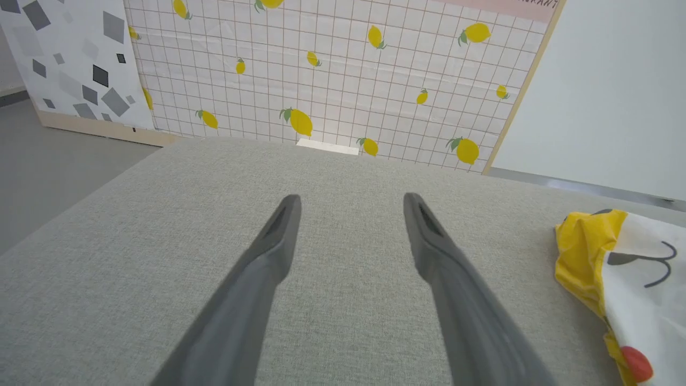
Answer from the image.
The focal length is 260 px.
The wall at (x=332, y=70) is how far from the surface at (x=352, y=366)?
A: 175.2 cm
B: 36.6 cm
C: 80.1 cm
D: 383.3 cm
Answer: C
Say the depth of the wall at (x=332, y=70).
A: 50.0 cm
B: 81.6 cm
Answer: B
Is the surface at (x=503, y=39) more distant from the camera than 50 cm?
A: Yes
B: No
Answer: A
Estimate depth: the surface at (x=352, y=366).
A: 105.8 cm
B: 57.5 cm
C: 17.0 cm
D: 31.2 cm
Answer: C
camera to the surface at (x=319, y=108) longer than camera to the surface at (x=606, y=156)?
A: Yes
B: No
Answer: B
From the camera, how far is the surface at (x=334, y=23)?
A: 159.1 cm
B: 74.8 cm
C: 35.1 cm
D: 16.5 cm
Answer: B
